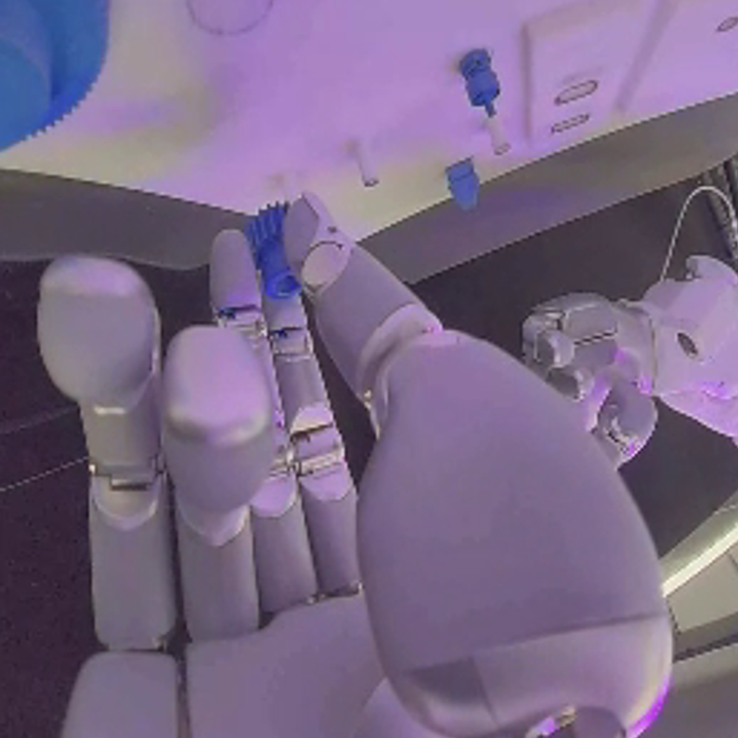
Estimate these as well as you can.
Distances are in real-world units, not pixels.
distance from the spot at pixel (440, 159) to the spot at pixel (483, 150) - 0.032 meters
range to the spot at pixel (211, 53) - 0.097 meters
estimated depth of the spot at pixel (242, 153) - 0.158 meters
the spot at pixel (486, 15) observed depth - 0.114 meters
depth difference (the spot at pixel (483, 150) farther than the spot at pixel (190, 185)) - 0.072 meters
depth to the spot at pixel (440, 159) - 0.236 meters
